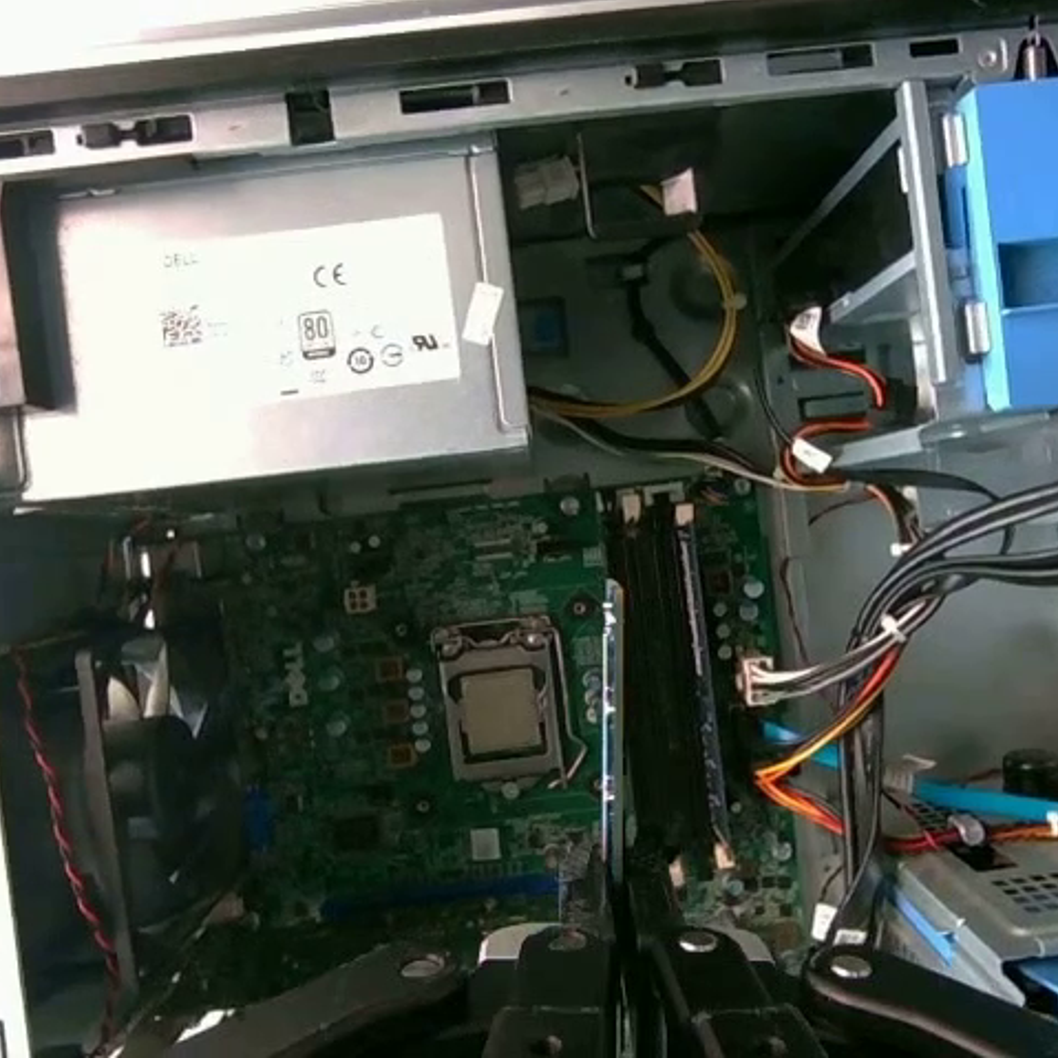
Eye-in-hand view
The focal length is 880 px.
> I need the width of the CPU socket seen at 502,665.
4.9cm
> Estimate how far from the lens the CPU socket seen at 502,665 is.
36.3cm
